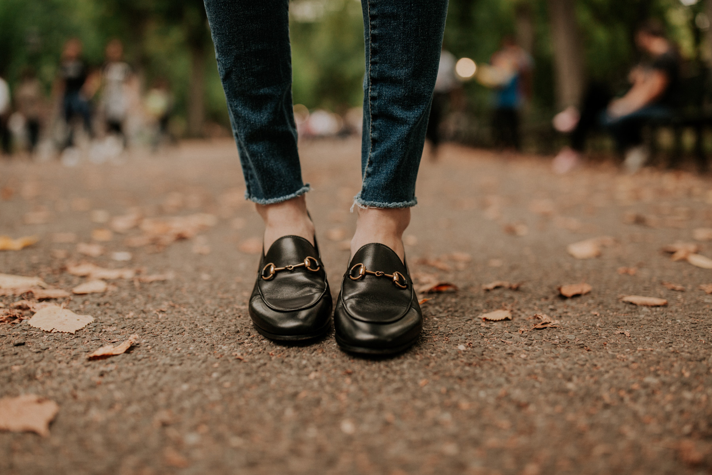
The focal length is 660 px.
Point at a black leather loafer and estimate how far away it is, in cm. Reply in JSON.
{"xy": [377, 304], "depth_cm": 68.1}
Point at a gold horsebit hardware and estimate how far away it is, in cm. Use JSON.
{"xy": [290, 268], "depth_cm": 73.9}
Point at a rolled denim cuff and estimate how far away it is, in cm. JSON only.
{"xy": [278, 198], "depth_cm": 78.0}
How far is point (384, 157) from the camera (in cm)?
72.3
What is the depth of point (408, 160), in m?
0.733
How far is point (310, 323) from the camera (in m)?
0.691
